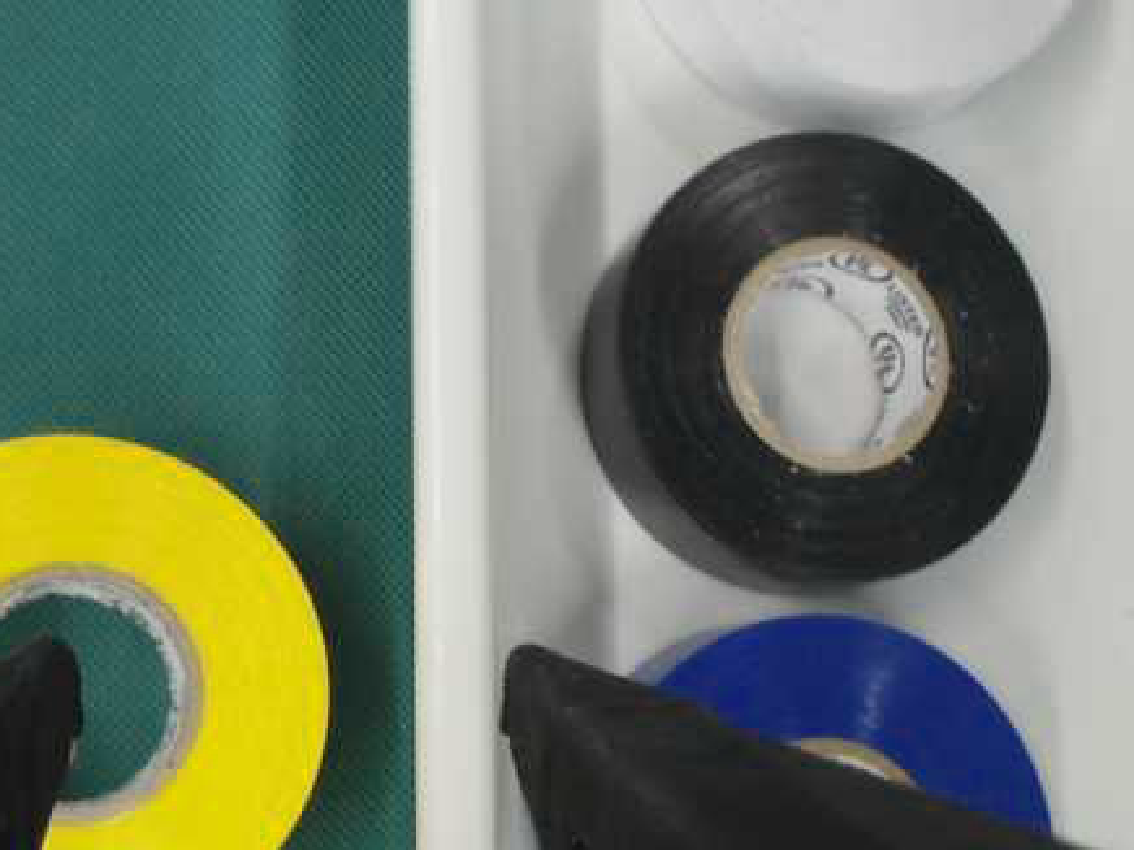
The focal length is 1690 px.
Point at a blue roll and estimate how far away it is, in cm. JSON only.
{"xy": [864, 710], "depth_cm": 25.7}
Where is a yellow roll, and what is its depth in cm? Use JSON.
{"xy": [250, 692], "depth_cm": 24.4}
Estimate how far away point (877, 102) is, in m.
0.273
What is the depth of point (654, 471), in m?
0.256
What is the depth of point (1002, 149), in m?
0.290
